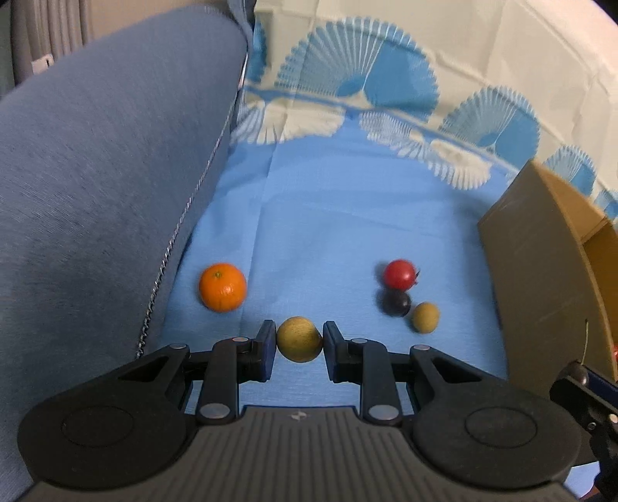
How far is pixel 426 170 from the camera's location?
39.7cm

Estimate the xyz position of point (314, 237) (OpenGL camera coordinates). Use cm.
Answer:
(1.3, 2.2, -29.1)

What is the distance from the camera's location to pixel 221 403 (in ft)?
0.206

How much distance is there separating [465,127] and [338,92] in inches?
9.84

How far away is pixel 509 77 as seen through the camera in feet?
1.157

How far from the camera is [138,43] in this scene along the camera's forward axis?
0.574 feet

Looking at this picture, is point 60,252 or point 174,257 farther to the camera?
point 174,257

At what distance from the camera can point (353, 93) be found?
41.9cm

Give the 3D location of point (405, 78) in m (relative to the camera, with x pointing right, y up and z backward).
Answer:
(0.174, 0.301, -0.391)

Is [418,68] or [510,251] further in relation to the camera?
[418,68]

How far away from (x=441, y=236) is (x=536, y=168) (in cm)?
16.0

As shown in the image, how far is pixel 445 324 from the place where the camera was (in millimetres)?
265

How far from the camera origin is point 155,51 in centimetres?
18.0

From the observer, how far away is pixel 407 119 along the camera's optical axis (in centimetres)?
44.6

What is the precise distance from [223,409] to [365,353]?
0.053m

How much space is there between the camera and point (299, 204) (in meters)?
0.312

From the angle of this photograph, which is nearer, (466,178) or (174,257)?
(174,257)

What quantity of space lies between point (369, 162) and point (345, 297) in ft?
0.694

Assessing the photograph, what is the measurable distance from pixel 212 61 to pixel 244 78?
0.169 metres

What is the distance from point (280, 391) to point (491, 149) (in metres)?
0.589

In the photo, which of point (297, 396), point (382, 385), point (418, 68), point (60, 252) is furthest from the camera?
point (418, 68)

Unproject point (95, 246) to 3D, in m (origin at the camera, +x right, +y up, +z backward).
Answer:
(-0.101, 0.006, -0.115)

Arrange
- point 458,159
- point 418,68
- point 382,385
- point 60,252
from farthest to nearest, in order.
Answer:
point 458,159, point 418,68, point 60,252, point 382,385
